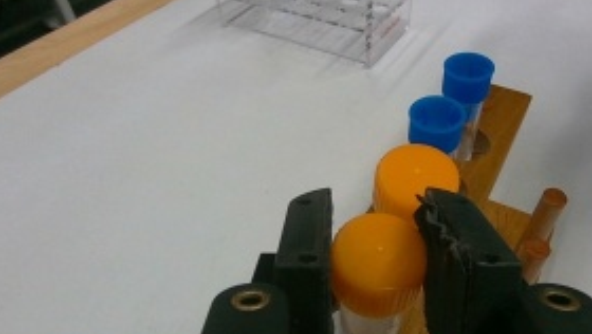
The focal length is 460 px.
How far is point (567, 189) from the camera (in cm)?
28.0
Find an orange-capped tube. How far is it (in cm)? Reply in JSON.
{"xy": [417, 168], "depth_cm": 9.9}
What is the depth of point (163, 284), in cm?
24.2
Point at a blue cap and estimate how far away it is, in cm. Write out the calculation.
Pixel: (470, 68)
Endpoints: (445, 75), (490, 80)
Apparent size = √((490 − 445)² + (80 − 75)²) = 45 px
True size ≈ 1.4 cm
Distance = focal length × true size ÷ apparent size = 460 × 1.4 ÷ 45 = 14.3 cm
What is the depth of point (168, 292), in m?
0.238
